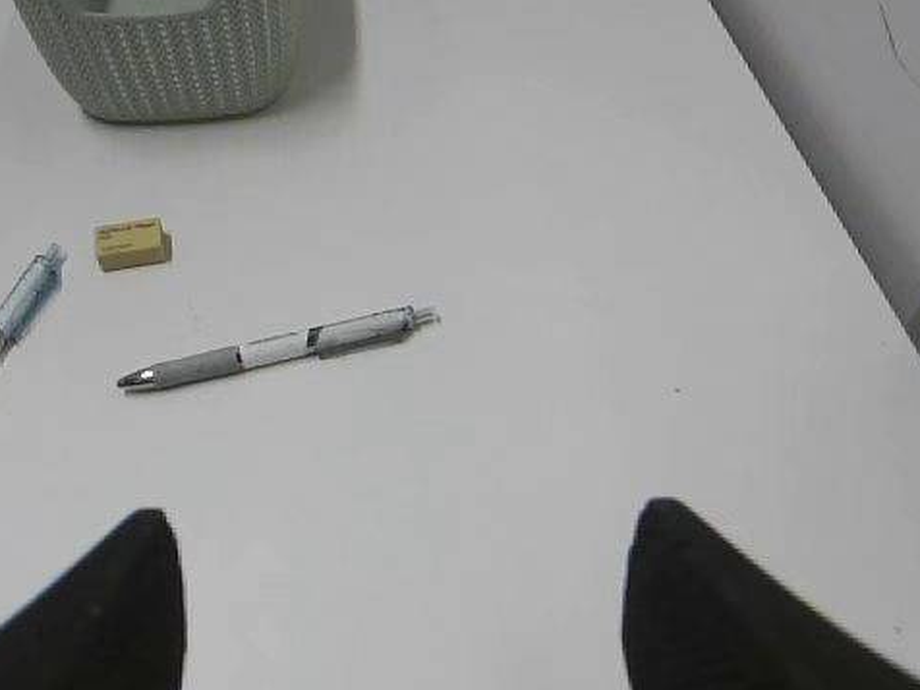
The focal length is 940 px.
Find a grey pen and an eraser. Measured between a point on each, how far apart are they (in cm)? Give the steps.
Grey pen: pixel (37, 285), depth ~ 45.0 cm
Eraser: pixel (136, 242), depth ~ 46.2 cm
Difference across the image ~ 4.8 cm
Depth difference = 46.2 - 45.0 = 1.2 cm
Straight-line distance = sqrt(difference across the image**2 + depth difference**2) = sqrt(4.8**2 + 1.2**2) = 4.9 cm
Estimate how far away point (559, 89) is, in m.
0.546
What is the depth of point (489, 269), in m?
0.462
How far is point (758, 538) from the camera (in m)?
0.373
